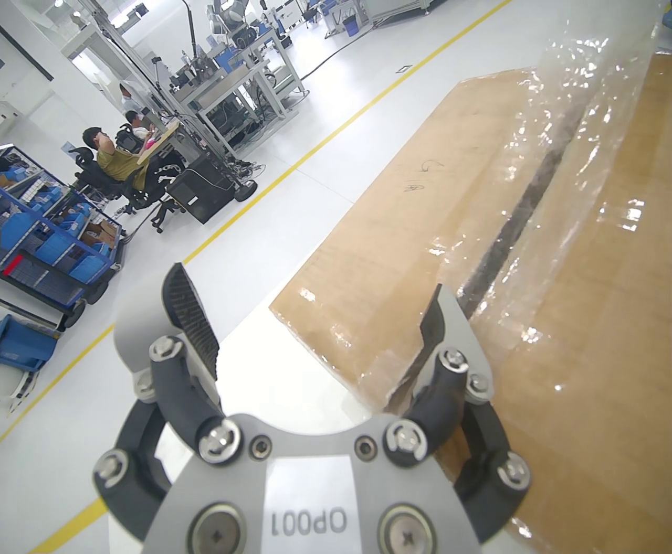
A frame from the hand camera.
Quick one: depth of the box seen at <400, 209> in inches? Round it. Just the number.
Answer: 8
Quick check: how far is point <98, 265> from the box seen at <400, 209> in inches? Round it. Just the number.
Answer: 146
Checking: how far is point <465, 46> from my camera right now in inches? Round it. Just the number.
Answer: 78
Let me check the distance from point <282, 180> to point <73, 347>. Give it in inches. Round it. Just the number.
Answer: 108
